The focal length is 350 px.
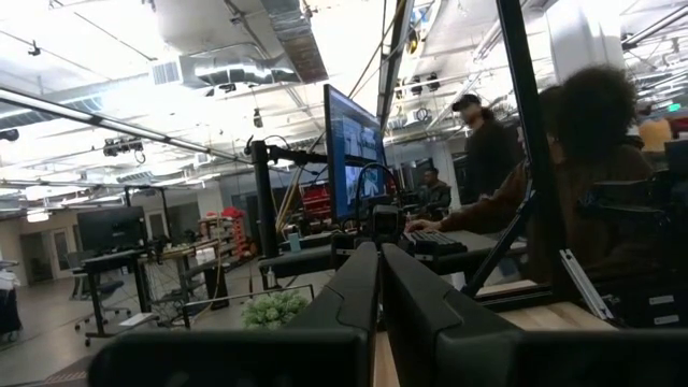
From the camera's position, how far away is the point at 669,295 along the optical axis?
1.745 feet

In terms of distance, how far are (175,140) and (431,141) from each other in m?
3.321

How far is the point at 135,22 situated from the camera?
9.344 ft

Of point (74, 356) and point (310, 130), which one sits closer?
point (74, 356)

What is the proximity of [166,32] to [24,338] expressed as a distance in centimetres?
320.2

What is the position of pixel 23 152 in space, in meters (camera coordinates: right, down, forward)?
(-3.960, -0.546, 4.214)

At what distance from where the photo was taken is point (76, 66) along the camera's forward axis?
3.157 m

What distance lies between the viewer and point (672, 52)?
3768mm

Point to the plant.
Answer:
(272,310)

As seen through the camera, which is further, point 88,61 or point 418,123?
point 418,123

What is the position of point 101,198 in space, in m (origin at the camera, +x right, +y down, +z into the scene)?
(-3.211, 0.020, 4.514)

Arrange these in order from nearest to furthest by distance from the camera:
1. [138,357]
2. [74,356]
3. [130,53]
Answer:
[138,357] → [74,356] → [130,53]

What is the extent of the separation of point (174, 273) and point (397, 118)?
3.219m

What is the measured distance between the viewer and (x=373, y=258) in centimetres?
9.1

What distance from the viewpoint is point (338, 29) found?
3.180 metres

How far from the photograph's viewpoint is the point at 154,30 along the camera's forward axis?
9.735 ft

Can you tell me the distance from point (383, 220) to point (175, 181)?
4.708 meters

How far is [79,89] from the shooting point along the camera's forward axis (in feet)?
11.170
